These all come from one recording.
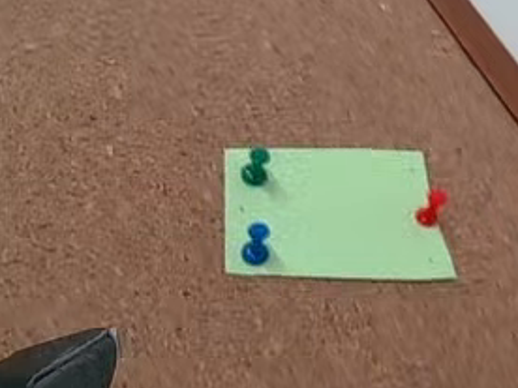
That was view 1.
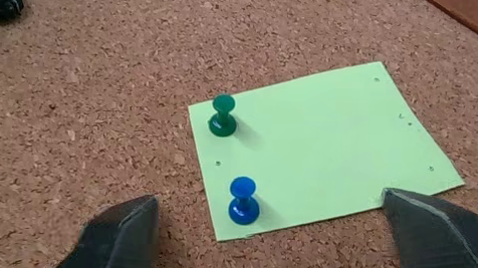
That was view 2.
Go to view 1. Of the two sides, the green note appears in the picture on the right.
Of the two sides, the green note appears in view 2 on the right.
